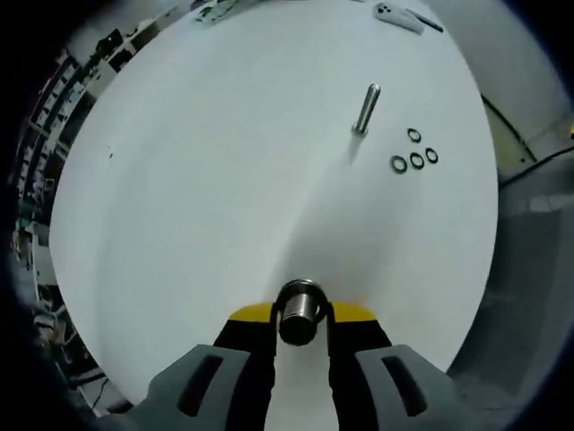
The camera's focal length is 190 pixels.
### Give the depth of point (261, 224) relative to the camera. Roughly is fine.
16 cm

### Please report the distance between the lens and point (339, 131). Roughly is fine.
17 cm

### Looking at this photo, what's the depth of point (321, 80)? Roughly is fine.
19 cm

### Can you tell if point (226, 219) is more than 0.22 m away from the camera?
No

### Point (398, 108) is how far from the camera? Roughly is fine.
18 cm

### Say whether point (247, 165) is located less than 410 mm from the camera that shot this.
Yes

